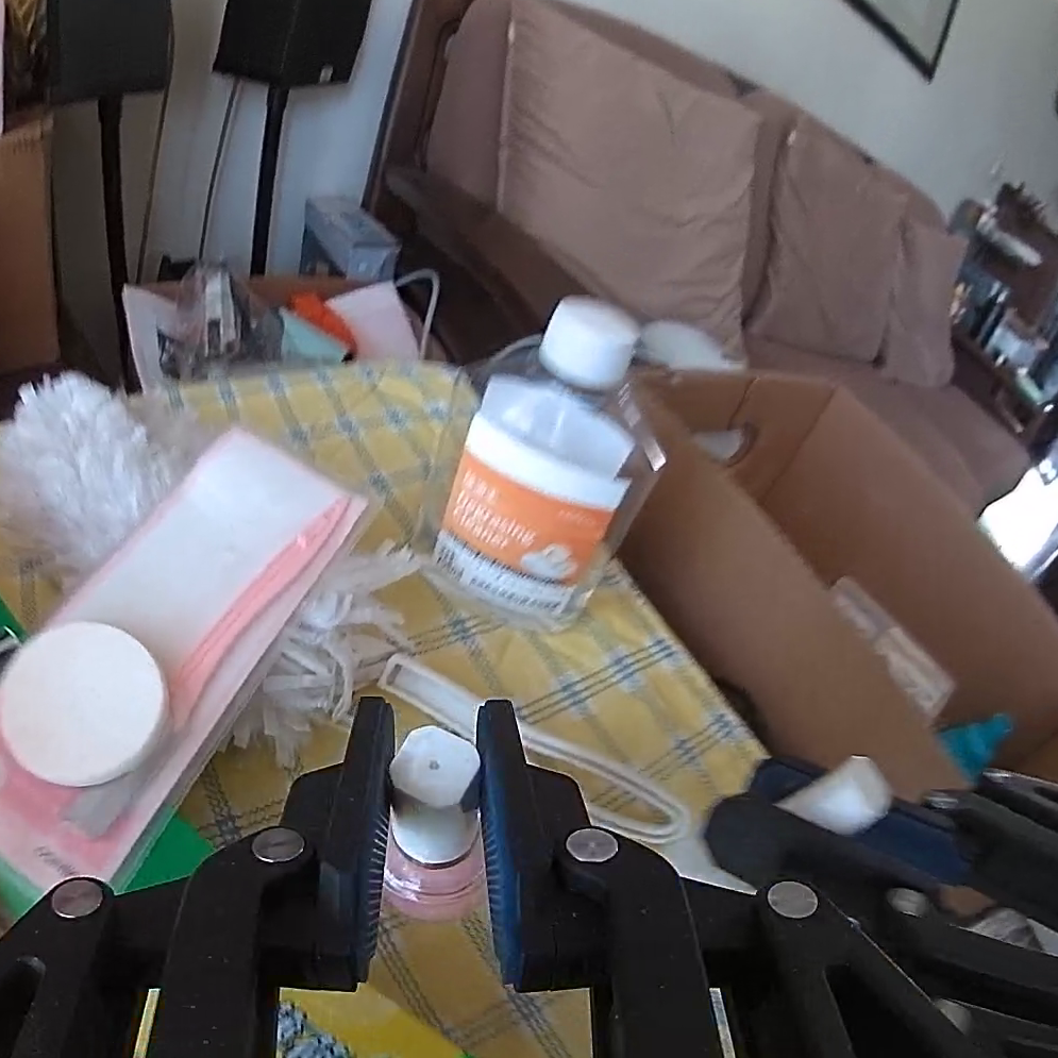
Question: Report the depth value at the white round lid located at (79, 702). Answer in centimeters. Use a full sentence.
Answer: The estimated depth of the white round lid located at (79, 702) from the camera is 15.3 cm.

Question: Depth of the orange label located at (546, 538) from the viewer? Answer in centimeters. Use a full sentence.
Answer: Seen from the camera, the orange label located at (546, 538) lies at a depth of 23.6 cm.

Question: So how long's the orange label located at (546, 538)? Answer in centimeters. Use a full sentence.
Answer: The maximum extent of the orange label located at (546, 538) is roughly 5.8 cm.

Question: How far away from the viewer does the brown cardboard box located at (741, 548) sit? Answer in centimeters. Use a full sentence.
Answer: Measured from the camera, the brown cardboard box located at (741, 548) is 28.6 cm away.

